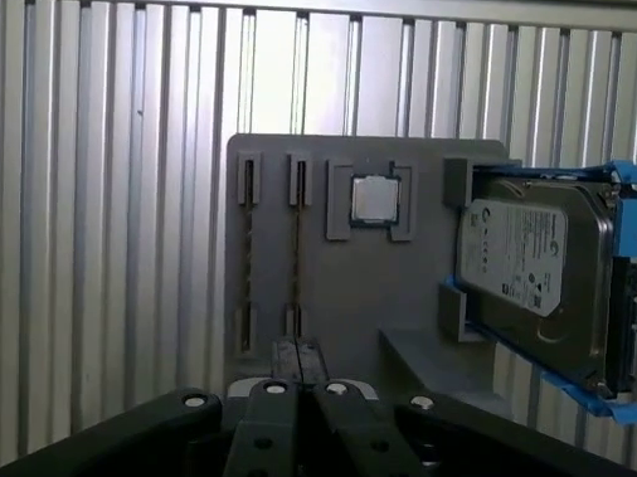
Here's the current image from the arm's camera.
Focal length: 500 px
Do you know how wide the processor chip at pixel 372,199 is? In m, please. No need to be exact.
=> About 0.03 metres.
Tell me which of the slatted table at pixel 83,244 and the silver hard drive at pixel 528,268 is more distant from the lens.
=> The slatted table.
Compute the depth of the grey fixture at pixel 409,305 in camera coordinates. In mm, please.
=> About 372 millimetres.
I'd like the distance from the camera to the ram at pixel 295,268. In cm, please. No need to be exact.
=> About 37 centimetres.
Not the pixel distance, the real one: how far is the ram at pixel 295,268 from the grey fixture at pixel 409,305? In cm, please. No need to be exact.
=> About 9 centimetres.
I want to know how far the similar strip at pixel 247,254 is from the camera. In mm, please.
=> About 366 millimetres.
